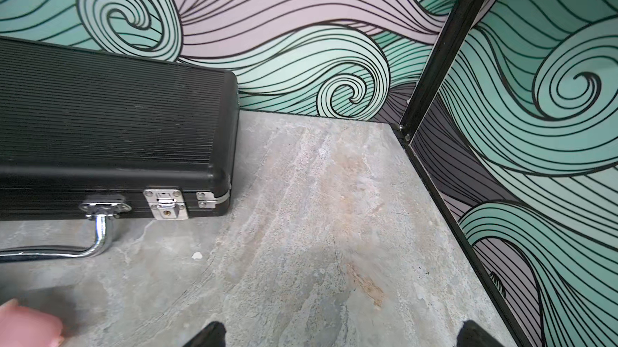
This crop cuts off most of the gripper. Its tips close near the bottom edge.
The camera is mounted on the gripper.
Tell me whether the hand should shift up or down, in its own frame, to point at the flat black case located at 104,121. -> To aim directly at the flat black case located at 104,121, the end effector must shift, in its own frame, up.
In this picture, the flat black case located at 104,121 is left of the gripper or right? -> It's left for the flat black case located at 104,121.
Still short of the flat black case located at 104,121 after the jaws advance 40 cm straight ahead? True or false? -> False
